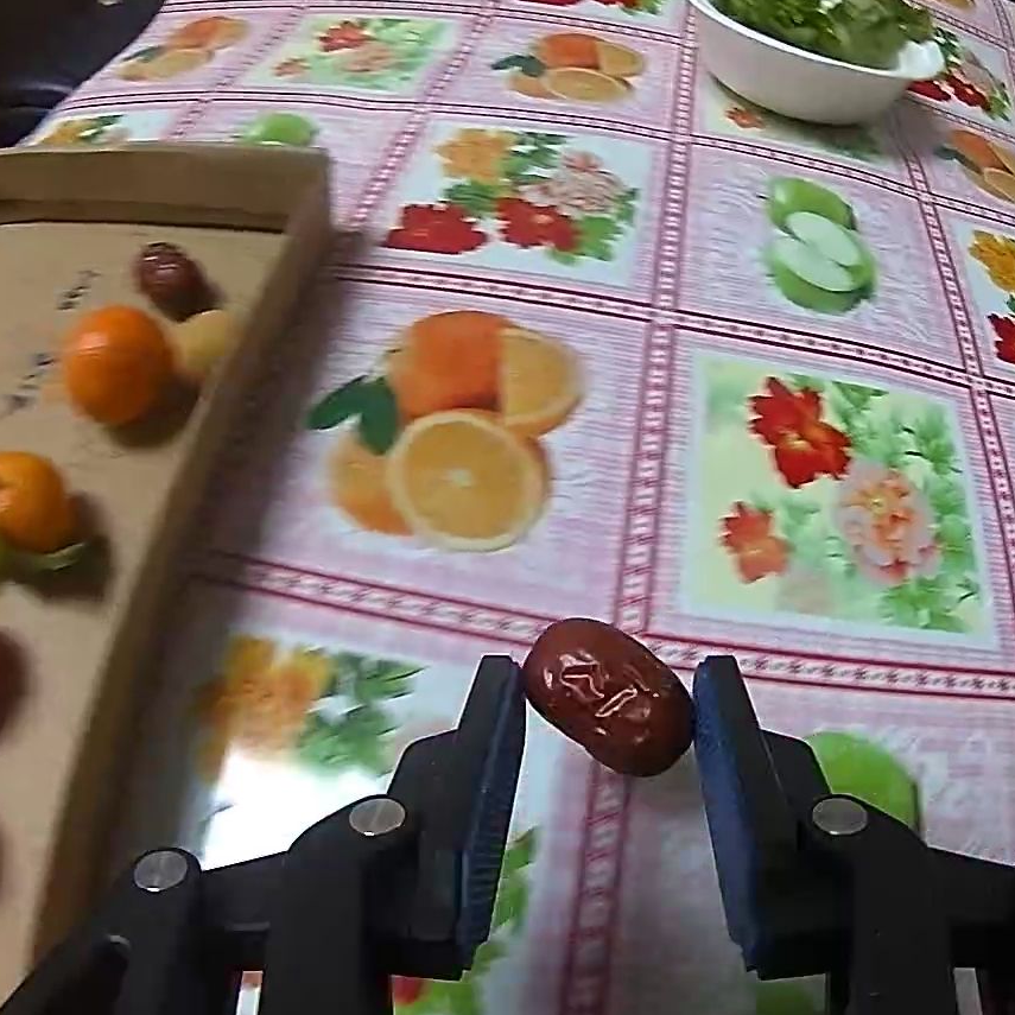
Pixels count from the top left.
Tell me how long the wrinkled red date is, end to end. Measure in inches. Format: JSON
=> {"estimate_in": 1.2}
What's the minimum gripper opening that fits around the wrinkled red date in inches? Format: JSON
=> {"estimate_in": 0.8}
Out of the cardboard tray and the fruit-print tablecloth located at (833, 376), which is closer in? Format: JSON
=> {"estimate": "cardboard tray"}
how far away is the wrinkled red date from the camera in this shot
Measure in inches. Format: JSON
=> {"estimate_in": 4.5}
